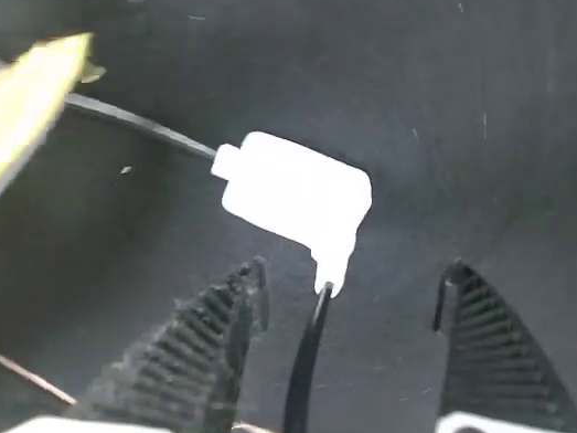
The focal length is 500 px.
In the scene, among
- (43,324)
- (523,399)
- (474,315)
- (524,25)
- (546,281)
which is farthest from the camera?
(43,324)

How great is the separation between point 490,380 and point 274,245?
0.414 ft

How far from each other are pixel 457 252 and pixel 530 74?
0.237ft

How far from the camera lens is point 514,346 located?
9.5 centimetres

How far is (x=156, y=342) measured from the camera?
0.326 feet

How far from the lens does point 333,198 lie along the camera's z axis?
172 millimetres

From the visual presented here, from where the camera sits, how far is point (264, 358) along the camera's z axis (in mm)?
235

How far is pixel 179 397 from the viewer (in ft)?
0.288

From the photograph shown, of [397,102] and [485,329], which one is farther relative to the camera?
[397,102]

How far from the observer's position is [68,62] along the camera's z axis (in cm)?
12.4

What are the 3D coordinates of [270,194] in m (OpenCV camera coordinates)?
(-0.006, -0.008, 0.176)

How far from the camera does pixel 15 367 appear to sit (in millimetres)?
248

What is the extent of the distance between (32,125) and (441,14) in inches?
4.88

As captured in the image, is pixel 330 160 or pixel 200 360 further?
pixel 330 160

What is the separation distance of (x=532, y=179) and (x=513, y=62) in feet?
0.147

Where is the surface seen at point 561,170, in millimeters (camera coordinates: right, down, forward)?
(100, -17, 181)

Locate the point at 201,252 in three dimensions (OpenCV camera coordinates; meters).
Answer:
(-0.036, 0.015, 0.210)

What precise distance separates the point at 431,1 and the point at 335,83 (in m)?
0.040

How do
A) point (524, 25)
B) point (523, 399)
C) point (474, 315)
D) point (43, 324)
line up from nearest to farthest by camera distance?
1. point (523, 399)
2. point (474, 315)
3. point (524, 25)
4. point (43, 324)

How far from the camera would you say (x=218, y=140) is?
0.611ft

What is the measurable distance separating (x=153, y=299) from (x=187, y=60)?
4.18 inches

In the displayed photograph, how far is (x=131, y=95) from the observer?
181mm

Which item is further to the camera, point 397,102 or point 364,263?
point 364,263
